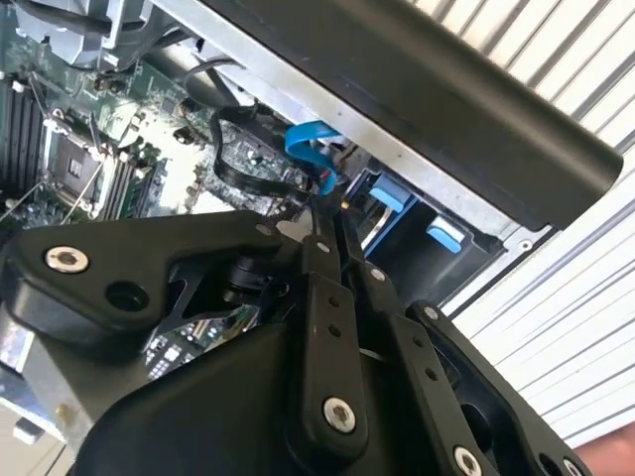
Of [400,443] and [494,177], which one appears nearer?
[400,443]

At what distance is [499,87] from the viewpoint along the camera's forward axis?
136mm

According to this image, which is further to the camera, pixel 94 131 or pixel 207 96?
pixel 94 131

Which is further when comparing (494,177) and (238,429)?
(494,177)

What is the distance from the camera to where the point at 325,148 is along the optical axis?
0.226m

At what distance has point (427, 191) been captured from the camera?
15.5cm

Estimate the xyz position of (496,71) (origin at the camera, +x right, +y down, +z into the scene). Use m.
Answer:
(0.063, -0.058, 0.137)

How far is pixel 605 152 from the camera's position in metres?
0.137

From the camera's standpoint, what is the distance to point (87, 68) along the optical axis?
1.143 feet

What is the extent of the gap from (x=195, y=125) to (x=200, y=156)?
28mm

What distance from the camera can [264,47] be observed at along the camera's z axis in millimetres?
147

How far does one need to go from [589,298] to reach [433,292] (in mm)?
213

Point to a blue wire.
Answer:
(310, 149)

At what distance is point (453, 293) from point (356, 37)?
0.118 meters

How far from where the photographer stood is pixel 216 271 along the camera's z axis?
0.104 m

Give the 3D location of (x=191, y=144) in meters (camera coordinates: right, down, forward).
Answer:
(-0.111, -0.083, 0.351)

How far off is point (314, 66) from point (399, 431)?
0.124 meters

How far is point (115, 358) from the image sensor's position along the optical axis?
69mm
